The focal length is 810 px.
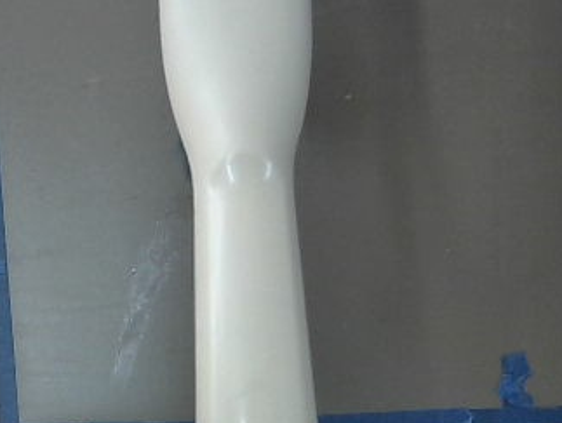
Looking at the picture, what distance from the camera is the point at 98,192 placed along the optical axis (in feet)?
1.220

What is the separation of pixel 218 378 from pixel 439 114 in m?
0.243

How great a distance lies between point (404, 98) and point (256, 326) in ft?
0.755

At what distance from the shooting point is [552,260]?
1.259 ft

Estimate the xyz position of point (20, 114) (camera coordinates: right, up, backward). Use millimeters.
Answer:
(-120, 45, -368)

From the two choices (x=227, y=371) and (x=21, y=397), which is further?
(x=21, y=397)

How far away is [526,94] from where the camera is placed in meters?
0.379

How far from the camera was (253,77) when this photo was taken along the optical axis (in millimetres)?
193

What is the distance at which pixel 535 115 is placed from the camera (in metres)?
0.380

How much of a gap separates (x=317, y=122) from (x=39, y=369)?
0.176 meters

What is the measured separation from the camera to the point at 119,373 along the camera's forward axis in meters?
0.376

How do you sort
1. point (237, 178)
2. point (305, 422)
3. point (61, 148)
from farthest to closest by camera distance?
point (61, 148)
point (237, 178)
point (305, 422)

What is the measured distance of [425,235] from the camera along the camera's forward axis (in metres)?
0.380

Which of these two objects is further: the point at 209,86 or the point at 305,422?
the point at 209,86

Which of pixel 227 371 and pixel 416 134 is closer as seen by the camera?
pixel 227 371

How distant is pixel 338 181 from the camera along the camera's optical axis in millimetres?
377

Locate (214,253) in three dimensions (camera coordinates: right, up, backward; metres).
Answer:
(-0.015, -0.009, -0.177)

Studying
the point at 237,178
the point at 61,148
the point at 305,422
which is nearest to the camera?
the point at 305,422

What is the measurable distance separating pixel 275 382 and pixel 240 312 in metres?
0.017

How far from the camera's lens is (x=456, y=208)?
1.248 ft

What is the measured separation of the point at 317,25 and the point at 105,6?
96mm

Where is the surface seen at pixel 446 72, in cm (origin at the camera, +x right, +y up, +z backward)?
(7.3, 6.2, -37.7)

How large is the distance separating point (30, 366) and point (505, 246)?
230 mm
